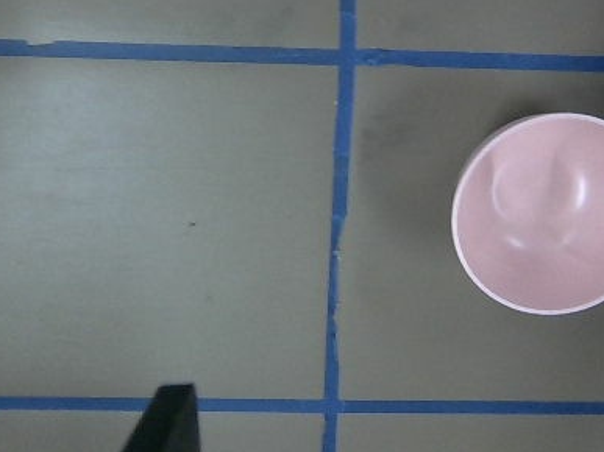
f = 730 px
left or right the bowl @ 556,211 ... Right.
